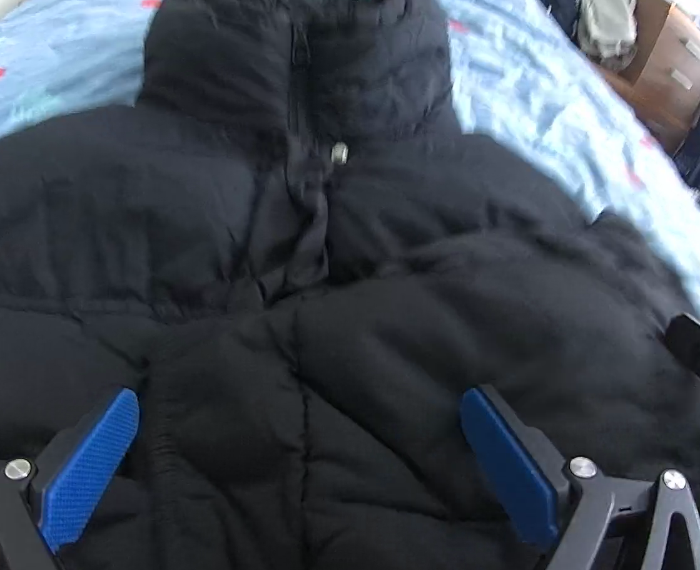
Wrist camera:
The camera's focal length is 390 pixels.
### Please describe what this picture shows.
A black quilted jacket with a high collar lies on a light blue patterned fabric surface, with two blue-padded gripper fingers in the foreground.

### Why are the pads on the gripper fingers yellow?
The pads on the gripper fingers are blue, not yellow.

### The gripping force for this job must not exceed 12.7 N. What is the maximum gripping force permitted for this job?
The maximum permitted gripping force is 12.7 N.

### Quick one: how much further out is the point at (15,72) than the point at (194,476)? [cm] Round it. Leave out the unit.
19

